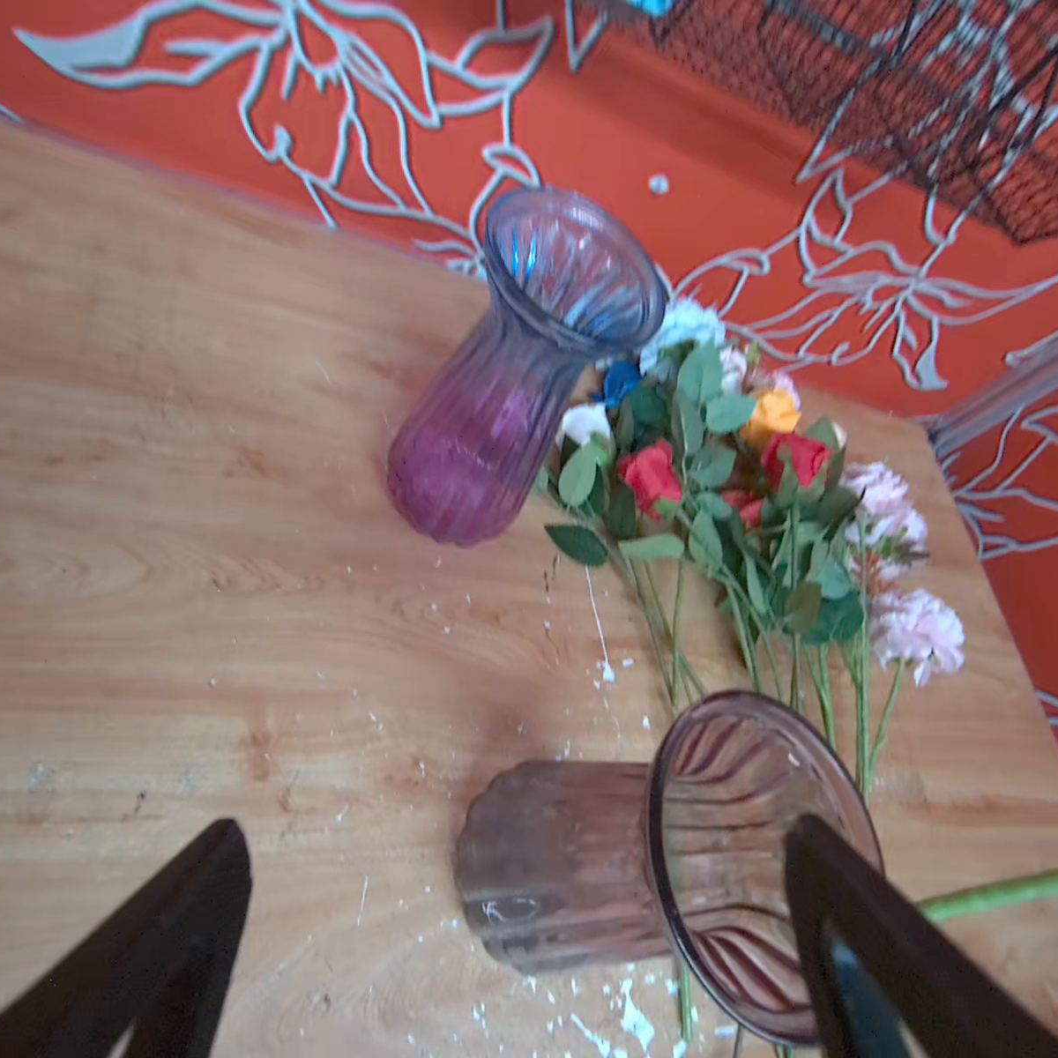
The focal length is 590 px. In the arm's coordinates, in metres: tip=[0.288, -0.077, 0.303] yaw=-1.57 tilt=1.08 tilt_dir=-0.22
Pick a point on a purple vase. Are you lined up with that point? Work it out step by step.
Purple vase: at (572, 277)
Spot straight below the gripper: (300, 902)
Offset right in the image ≈ 0.067 m
Offset up in the image ≈ 0.255 m
Image right, in the arm's axes = (cos(yaw), sin(yaw)) = (cos(-1.57), sin(-1.57)) = (0.001, -1.000)
Image up, in the arm's axes = (-sin(yaw), cos(yaw)) = (1.000, 0.001)
Move = offset right × image right + offset up × image up = 0.067 × (0.001, -1.000) + 0.255 × (1.000, 0.001) = (0.255, -0.067) m
Target = tip + move = (0.288, -0.077) + (0.255, -0.067) = (0.543, -0.144) m
Length of the move = √(0.255² + (-0.067)²) = 0.264 m
Lined up (within 0.02 m)? 0.264 ≥ 0.02, so no
